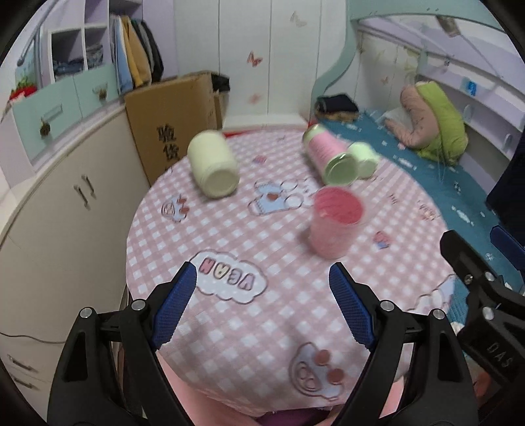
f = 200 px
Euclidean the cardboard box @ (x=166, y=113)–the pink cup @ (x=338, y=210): 98.3 cm.
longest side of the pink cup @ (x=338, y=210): 8.6 cm.
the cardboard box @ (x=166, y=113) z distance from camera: 85.6 cm.
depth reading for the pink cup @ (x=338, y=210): 23.5 cm.
